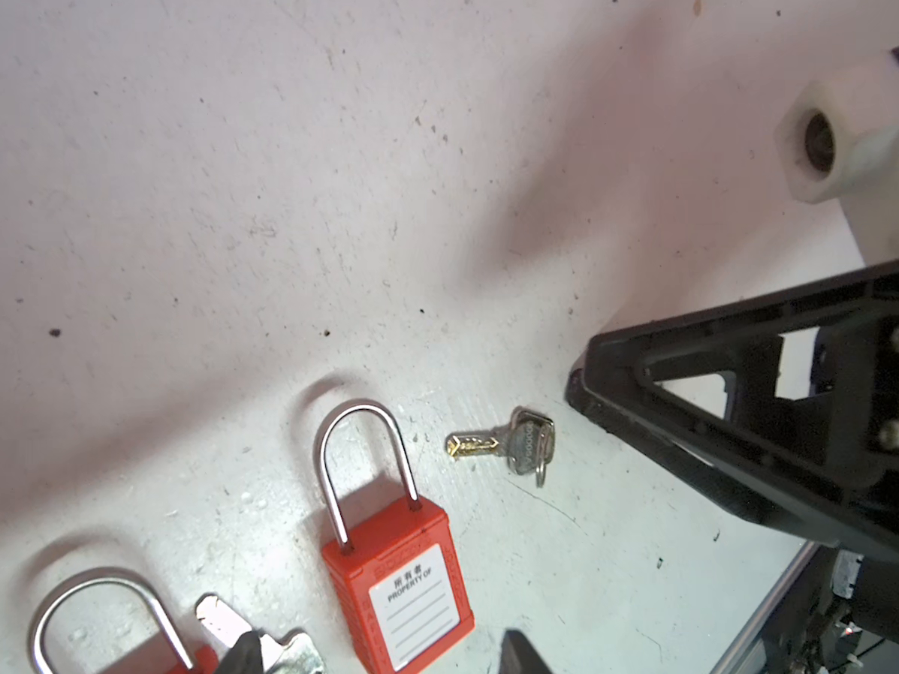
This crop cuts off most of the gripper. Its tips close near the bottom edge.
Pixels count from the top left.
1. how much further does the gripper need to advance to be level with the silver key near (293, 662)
4.6 cm
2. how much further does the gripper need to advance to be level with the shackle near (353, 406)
7.0 cm
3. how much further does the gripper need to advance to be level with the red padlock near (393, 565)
5.3 cm
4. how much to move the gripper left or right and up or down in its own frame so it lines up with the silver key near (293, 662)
Left 2.7 cm and down 6.2 cm
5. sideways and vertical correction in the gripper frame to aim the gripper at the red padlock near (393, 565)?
Right 0.5 cm and down 2.9 cm
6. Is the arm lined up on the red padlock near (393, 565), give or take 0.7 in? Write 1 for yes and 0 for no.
0
